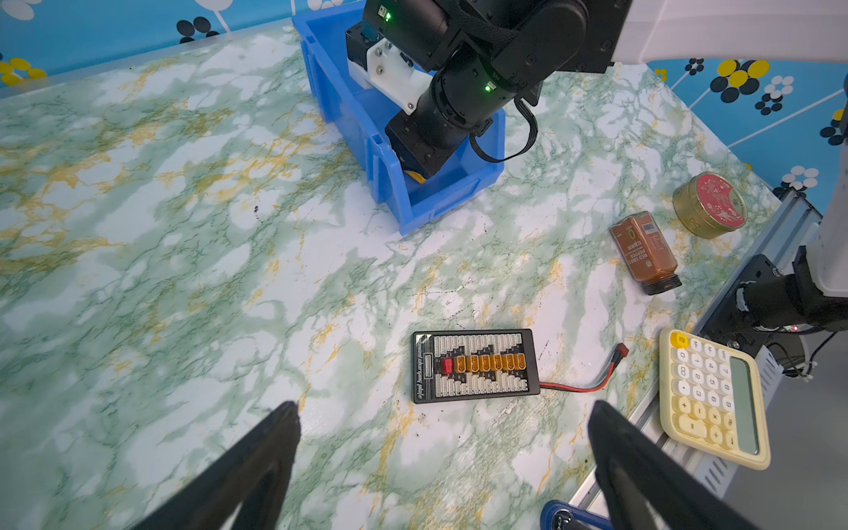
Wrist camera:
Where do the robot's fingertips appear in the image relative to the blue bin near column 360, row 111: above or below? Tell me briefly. The robot's fingertips appear below the blue bin near column 360, row 111 in the image.
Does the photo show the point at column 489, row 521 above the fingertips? No.
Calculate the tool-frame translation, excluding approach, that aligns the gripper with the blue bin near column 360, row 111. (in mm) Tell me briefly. Shift 76 millimetres to the left and 68 millimetres up.
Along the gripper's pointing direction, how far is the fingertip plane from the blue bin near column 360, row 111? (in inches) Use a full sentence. The remaining forward travel before the fingers are even with the blue bin near column 360, row 111 is 10.1 inches.
